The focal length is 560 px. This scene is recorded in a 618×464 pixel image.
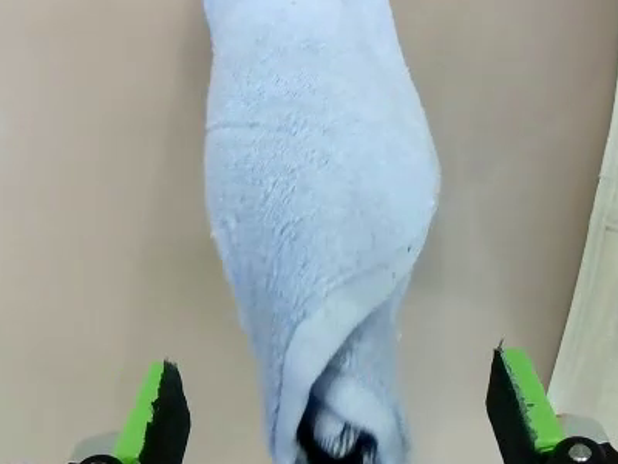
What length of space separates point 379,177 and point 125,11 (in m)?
0.189

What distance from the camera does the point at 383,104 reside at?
0.595 ft

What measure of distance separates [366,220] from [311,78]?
5.1cm

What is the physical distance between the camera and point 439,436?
302mm

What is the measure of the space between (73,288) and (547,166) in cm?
26.9

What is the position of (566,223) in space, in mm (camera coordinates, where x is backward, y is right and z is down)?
(-282, 139, -4)

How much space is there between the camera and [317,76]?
0.175m

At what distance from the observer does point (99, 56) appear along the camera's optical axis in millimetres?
277

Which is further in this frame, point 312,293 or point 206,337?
point 206,337

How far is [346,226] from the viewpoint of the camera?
0.156 metres

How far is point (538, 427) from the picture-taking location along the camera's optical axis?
0.105m

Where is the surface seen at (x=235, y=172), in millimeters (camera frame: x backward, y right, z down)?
(-167, -22, -18)

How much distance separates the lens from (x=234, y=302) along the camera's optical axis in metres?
0.294

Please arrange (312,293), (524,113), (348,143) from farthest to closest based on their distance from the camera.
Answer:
(524,113) → (348,143) → (312,293)

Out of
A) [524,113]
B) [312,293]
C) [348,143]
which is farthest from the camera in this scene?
[524,113]

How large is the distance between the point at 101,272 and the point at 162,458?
19.9 centimetres

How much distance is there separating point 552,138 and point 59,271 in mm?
281

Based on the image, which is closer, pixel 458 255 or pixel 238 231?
pixel 238 231

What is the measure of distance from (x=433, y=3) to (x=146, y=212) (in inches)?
7.34

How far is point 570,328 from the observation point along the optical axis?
0.279 meters

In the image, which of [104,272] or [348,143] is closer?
[348,143]

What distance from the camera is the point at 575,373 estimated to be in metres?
0.268

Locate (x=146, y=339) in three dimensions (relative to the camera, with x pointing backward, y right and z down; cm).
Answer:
(-29.9, -9.1, 6.0)
